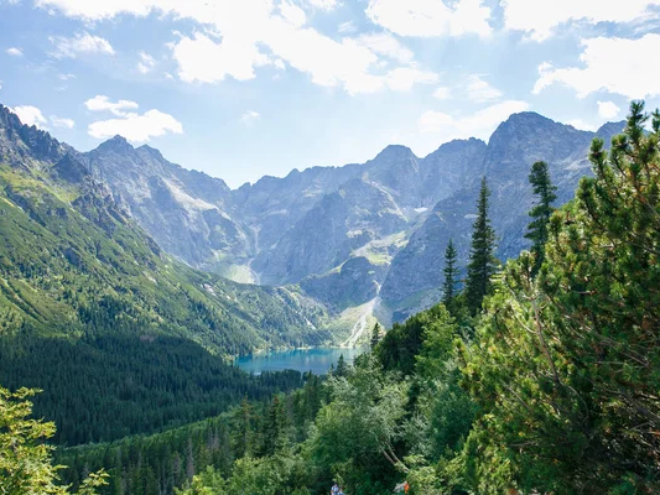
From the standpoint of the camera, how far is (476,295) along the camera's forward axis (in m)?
57.6

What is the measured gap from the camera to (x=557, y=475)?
10331 mm

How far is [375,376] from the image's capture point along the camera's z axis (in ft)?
118

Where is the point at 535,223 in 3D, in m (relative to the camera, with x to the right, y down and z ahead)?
(22.40, -2.62, 45.55)

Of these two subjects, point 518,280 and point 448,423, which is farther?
point 448,423

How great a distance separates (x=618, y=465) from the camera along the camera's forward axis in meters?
9.85

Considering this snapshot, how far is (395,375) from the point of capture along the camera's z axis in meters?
46.2

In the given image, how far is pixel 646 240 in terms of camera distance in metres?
9.15

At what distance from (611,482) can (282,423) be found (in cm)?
6343

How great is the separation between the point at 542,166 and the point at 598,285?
42.0m

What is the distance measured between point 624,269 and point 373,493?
28.1 metres

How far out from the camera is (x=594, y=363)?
9.66m

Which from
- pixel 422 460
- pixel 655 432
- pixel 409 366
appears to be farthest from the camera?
pixel 409 366

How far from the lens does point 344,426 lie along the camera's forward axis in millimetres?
32322

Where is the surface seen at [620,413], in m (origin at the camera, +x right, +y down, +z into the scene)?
(6.88, 3.94, 9.91)

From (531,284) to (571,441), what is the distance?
155 inches

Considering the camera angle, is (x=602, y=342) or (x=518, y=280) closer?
(x=602, y=342)

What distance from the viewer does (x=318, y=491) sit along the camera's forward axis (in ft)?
121

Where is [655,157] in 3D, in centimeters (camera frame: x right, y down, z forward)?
(724, -199, 933)

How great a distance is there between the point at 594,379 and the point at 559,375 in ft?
2.68

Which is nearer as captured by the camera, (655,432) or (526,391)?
(655,432)

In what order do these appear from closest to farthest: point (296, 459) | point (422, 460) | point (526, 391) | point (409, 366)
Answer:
1. point (526, 391)
2. point (422, 460)
3. point (296, 459)
4. point (409, 366)

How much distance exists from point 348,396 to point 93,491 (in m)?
19.8
